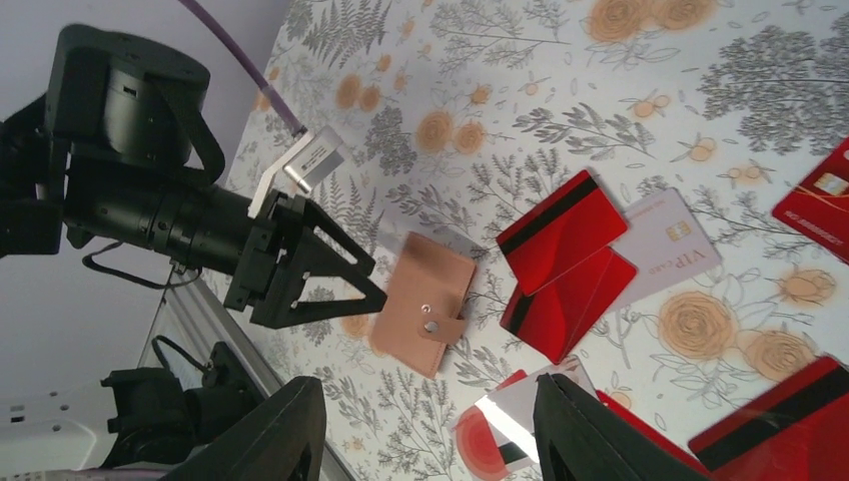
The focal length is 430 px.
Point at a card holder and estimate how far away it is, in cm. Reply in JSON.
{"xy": [419, 325], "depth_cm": 35.5}
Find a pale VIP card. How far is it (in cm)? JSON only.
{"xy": [664, 245], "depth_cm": 26.6}
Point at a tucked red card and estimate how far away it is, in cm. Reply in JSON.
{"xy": [812, 209], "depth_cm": 22.4}
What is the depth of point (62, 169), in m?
0.234
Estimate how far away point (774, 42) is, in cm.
24.5
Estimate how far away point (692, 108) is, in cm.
26.7
